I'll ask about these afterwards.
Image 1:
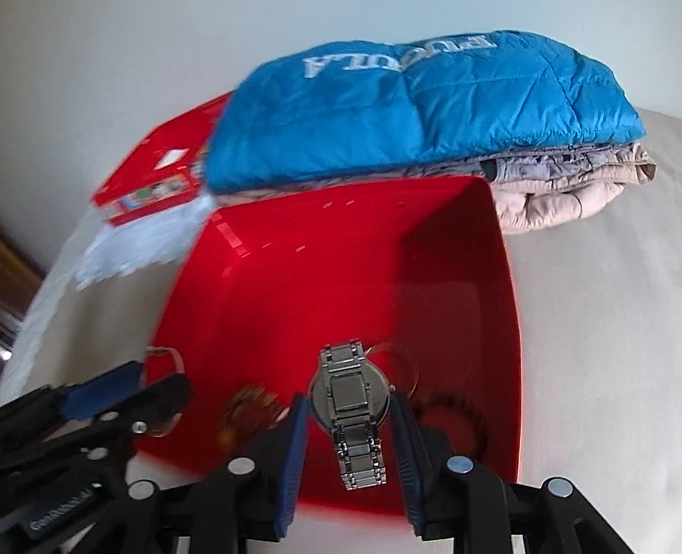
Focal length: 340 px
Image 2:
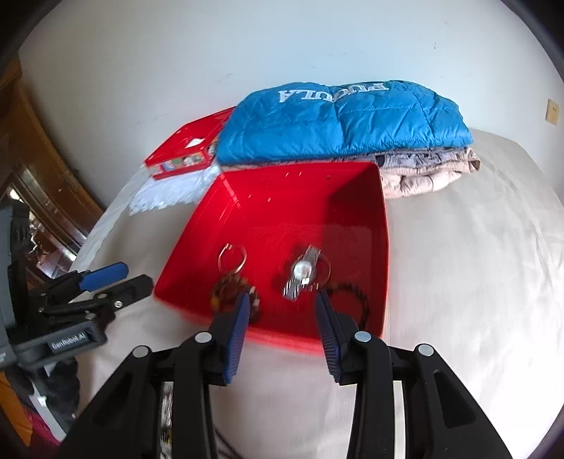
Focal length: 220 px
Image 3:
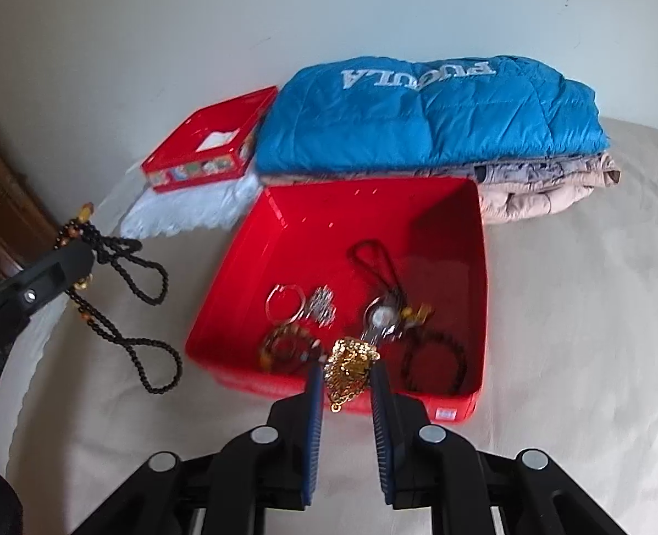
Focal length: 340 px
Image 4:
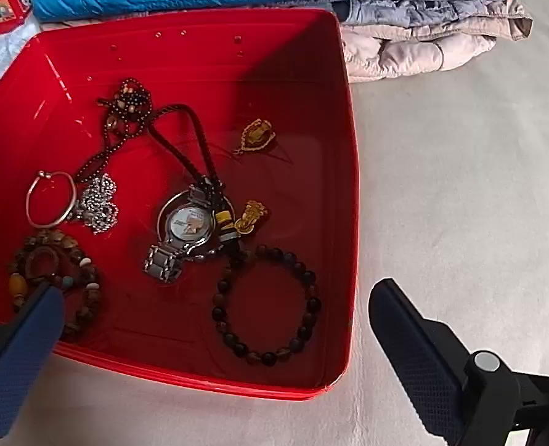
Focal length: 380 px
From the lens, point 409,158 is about 25.2 centimeters away.
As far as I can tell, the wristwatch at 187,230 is 22.2 centimeters from the camera.
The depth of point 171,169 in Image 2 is 49.4 centimeters.
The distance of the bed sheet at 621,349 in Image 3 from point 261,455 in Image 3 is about 33.4 centimeters.
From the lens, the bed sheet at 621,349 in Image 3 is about 22.4 centimeters away.
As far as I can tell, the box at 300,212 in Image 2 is 33.5 centimeters from the camera.
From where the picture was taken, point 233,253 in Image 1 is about 33.7 centimeters away.
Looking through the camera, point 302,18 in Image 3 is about 51.2 centimeters away.
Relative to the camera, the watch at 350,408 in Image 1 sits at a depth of 11.1 centimeters.
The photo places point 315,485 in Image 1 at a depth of 19.7 centimeters.
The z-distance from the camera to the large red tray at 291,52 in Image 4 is 26.2 centimeters.
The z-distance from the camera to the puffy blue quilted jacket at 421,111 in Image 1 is 27.6 centimeters.
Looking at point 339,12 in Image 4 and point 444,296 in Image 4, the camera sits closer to point 444,296 in Image 4.
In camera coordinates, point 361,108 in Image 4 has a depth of 27.4 centimeters.
